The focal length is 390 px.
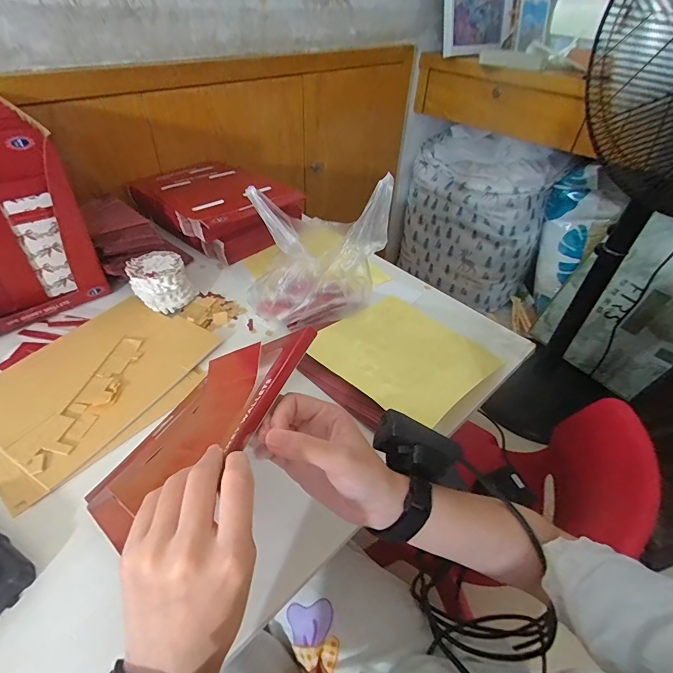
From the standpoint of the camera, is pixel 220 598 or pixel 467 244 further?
pixel 467 244

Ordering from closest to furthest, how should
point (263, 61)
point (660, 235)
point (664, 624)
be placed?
point (664, 624), point (263, 61), point (660, 235)

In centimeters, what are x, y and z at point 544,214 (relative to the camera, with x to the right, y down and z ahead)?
(68.4, -40.2, 126.6)

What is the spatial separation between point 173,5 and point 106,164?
314 mm

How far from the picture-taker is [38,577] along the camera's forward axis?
1.125 feet

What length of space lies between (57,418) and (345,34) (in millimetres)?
1104

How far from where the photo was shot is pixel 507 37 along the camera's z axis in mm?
1195

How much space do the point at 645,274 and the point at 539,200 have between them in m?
0.381

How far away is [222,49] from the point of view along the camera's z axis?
79.9cm

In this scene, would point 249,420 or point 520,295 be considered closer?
point 249,420

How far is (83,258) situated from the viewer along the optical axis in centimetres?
55.9

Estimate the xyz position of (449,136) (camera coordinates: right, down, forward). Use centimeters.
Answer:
(39.4, -70.2, 135.0)

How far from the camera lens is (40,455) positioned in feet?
1.354

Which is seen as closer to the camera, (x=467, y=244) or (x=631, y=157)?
(x=631, y=157)

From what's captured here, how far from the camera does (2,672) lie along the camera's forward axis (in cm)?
29.8

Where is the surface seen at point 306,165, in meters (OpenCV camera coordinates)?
(-0.086, -0.482, 1.086)

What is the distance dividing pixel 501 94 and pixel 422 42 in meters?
0.300

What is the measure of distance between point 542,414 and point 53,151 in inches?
56.71

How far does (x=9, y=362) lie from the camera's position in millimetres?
510

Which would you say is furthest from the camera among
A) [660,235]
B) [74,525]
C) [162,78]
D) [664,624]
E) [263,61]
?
[660,235]

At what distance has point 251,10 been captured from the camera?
2.627ft

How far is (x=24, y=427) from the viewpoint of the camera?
436mm

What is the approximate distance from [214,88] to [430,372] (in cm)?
74.7
